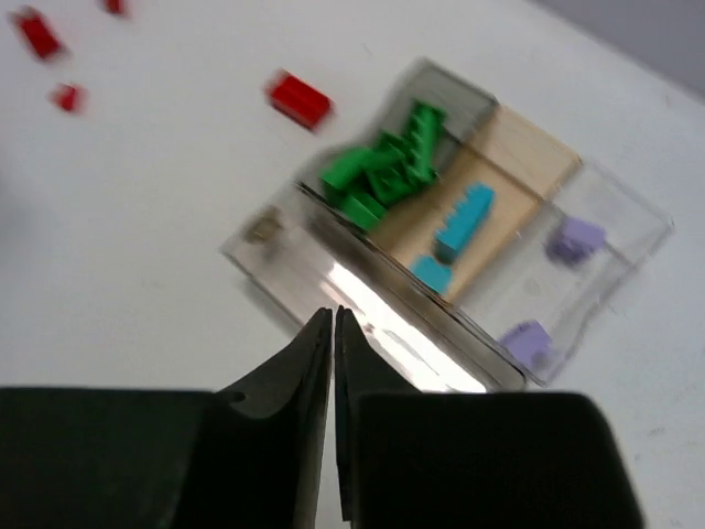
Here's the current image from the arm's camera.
the red brick at 299,99 width (real): 36 mm
the red brick at 299,99 actual length: 69 mm
the red brick at 299,99 observed depth: 420 mm
measured depth of the green legos at 380,171: 349 mm
